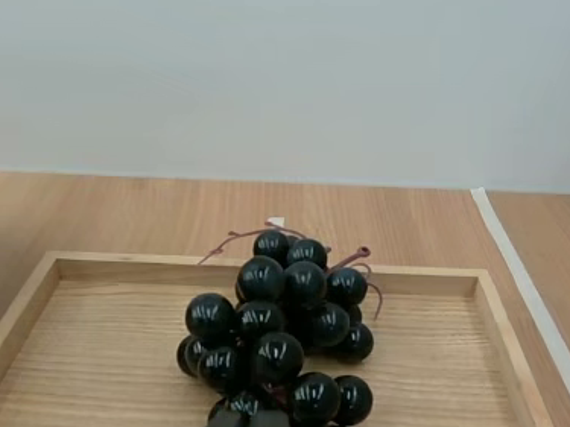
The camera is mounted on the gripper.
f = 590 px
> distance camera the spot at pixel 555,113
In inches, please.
17.6 inches
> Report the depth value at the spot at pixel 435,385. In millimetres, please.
279 millimetres
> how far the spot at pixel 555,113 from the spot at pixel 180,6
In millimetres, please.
286 millimetres
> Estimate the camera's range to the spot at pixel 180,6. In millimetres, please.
423 millimetres
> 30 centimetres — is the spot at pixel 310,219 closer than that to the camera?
no
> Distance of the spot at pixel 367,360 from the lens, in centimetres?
29.3 centimetres
